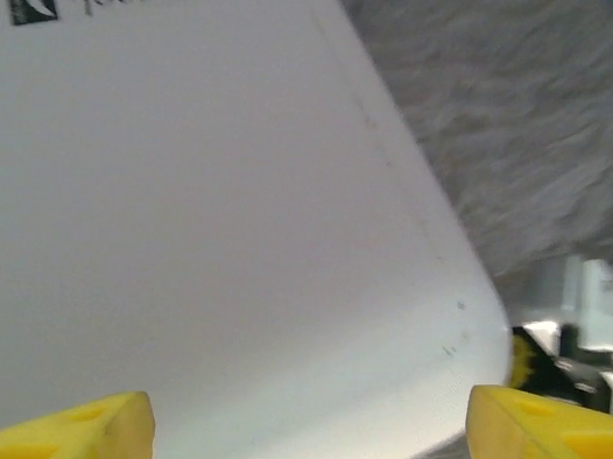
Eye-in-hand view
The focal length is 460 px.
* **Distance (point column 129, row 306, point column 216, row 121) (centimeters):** 9
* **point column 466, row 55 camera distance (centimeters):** 52
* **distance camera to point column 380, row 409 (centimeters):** 17
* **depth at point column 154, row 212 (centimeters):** 18
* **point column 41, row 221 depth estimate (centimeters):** 18
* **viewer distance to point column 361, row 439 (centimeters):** 17
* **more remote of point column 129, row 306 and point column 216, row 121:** point column 216, row 121
